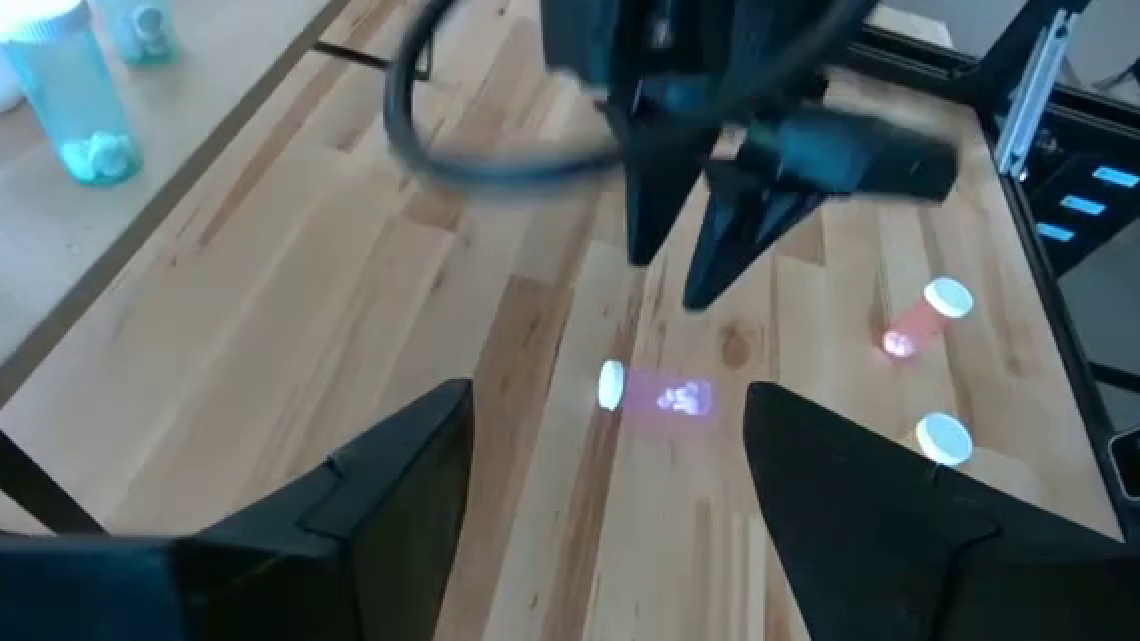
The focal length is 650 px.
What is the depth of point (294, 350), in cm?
35.8
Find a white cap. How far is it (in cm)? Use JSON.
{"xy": [28, 8], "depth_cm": 17.2}
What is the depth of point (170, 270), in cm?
37.3
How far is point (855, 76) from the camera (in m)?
0.669
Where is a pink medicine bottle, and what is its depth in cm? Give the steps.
Pixel: (947, 302)
Opposite edges: (892, 355), (963, 284)
Size in the image = sqrt((963 - 892)^2 + (355 - 284)^2) = 100 px
Real size: about 6.5 cm
Distance from the camera = focal length * real size / size in the image = 650 * 6.5 / 100 = 42.2 cm
